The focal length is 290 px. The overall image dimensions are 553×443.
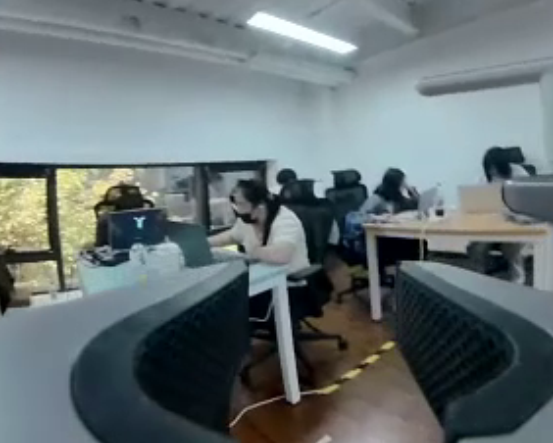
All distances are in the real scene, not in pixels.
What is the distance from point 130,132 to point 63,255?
143.8 centimetres

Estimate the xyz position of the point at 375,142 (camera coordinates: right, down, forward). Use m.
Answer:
(1.230, -0.953, 3.447)

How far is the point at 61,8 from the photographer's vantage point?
1680mm

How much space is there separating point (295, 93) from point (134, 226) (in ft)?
10.268

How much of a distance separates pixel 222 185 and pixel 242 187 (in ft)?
7.350

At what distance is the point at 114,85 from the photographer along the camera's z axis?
8.801 feet

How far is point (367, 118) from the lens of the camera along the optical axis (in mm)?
3463

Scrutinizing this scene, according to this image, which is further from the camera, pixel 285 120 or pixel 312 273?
pixel 285 120

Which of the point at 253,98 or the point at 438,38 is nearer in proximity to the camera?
the point at 438,38

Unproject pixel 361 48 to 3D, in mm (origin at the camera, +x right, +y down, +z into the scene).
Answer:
(1068, -2183, 3203)

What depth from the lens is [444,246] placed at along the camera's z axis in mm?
3070

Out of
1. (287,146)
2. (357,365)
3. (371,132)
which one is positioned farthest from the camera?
(287,146)

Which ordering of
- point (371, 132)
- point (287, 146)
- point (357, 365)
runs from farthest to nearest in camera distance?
point (287, 146) > point (371, 132) > point (357, 365)

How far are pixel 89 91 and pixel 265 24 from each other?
191.6 centimetres

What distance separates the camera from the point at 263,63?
9.492 ft

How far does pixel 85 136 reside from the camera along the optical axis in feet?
8.731

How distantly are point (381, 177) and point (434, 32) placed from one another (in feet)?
6.053

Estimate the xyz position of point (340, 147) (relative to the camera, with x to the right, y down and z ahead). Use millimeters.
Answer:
(870, -989, 3915)

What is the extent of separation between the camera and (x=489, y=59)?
2121 mm

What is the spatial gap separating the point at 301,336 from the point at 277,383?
1.051 feet

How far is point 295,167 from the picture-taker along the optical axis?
13.848 feet

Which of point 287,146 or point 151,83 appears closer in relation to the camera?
point 151,83

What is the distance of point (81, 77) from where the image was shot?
8.131ft
